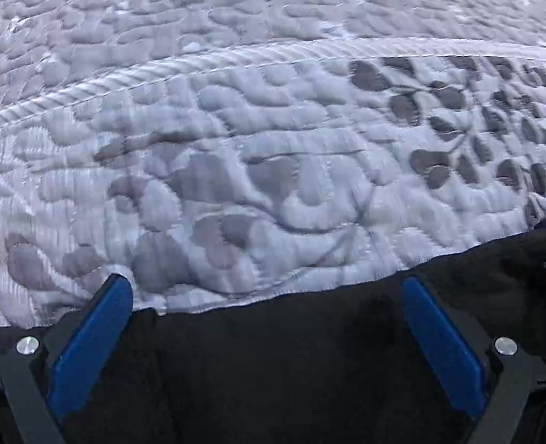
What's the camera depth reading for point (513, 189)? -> Approx. 148 millimeters
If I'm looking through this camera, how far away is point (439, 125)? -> Approx. 155 millimeters
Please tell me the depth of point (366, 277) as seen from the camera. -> Approx. 132 millimeters
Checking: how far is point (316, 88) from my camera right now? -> Approx. 154 millimeters
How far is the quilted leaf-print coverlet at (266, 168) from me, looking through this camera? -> Approx. 141 millimeters
